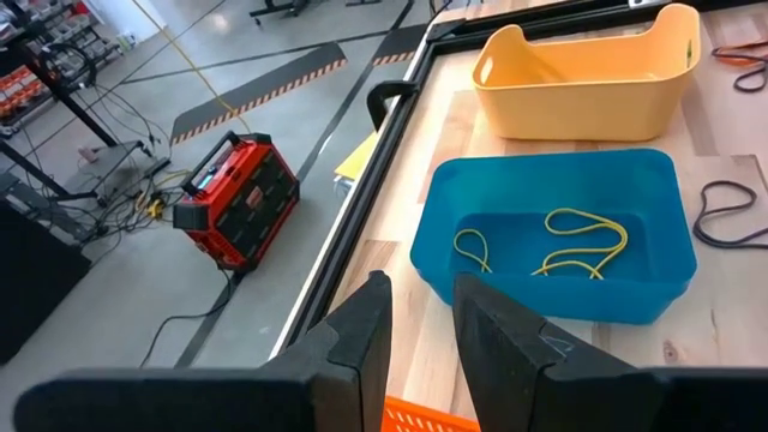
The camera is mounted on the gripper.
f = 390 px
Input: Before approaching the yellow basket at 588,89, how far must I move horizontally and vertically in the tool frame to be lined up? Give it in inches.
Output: The alignment correction needed for the yellow basket at 588,89 in the end effector's frame is 6.9 inches to the right and 1.8 inches up.
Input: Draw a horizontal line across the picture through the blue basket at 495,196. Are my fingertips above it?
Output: No.
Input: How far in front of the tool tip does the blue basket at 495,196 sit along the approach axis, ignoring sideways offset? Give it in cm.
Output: Counting only the direction the gripper points, the blue basket at 495,196 is ahead of the jaw tips by 26.6 centimetres.
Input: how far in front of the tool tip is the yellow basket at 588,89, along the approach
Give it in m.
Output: Ignoring sideways offset, the yellow basket at 588,89 is ahead of the fingertips along the gripper's axis by 0.281 metres.
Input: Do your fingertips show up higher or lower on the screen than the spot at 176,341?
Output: The fingertips are higher in the photo.
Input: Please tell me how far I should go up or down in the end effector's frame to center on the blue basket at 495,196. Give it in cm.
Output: In the end effector's frame, the vertical correction needed to align with the blue basket at 495,196 is 5.2 centimetres down.
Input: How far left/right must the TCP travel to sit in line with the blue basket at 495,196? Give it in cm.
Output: The left/right displacement of the blue basket at 495,196 relative to the tool tip is 9.3 centimetres to the right.
